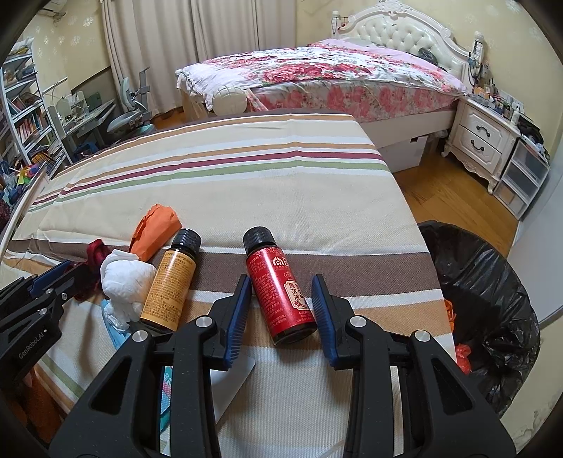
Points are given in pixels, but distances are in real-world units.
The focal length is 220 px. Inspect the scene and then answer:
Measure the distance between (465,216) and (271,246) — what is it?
134.5 centimetres

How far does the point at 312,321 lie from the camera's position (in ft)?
0.314

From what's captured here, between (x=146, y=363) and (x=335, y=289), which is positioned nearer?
(x=146, y=363)

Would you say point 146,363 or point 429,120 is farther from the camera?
point 429,120

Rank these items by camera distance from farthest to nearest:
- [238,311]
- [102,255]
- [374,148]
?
[374,148] → [102,255] → [238,311]

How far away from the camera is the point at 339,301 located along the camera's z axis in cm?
9.3

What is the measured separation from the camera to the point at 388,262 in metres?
0.130

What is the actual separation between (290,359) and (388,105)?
1.006 metres

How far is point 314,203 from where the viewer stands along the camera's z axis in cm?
16.9

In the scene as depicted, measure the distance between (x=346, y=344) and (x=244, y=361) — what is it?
59 mm

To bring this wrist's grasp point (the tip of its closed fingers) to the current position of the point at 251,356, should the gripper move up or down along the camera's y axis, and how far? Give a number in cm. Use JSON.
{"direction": "down", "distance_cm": 3.2}

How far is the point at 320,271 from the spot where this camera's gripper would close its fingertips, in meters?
0.025

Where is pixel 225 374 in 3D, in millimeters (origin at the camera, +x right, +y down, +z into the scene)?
(-30, 76, 91)

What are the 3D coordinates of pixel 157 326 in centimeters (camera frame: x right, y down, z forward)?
(-6.8, 5.4, 9.5)

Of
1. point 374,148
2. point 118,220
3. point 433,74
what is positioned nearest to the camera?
point 118,220

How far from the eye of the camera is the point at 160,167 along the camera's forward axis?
0.769ft

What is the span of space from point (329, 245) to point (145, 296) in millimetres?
122

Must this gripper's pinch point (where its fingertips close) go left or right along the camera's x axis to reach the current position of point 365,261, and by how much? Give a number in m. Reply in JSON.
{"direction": "right", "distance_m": 0.053}

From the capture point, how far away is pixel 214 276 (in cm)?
13.5

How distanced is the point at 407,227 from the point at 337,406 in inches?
5.18

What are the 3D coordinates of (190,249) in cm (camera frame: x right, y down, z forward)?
(-6.0, 1.4, 13.3)

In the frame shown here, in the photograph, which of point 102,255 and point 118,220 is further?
point 118,220

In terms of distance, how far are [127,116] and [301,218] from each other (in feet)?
7.664

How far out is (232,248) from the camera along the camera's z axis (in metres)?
0.148

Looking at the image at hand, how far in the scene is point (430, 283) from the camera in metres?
0.116

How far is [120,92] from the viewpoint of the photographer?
54.41 inches

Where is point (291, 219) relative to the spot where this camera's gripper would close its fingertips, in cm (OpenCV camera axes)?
(0.6, -4.2, 3.1)
